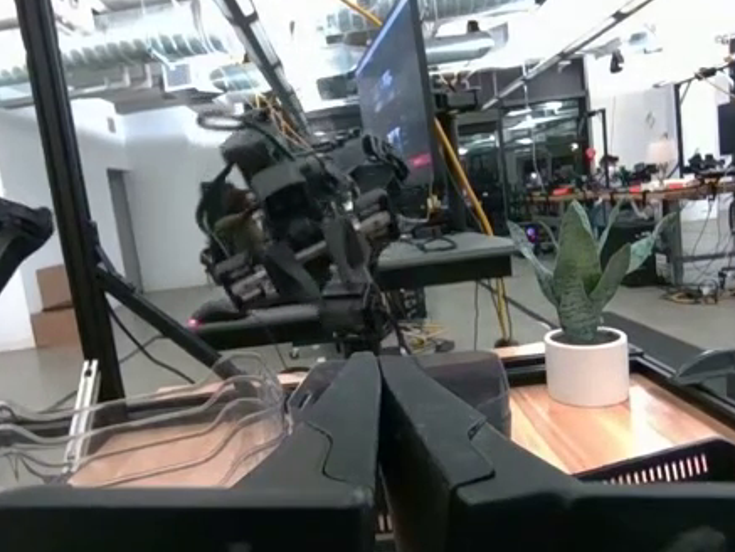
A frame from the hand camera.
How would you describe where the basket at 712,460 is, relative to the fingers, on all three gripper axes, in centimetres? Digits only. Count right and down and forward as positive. [+29.3, +22.8, +25.2]
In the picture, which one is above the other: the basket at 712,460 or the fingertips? the fingertips
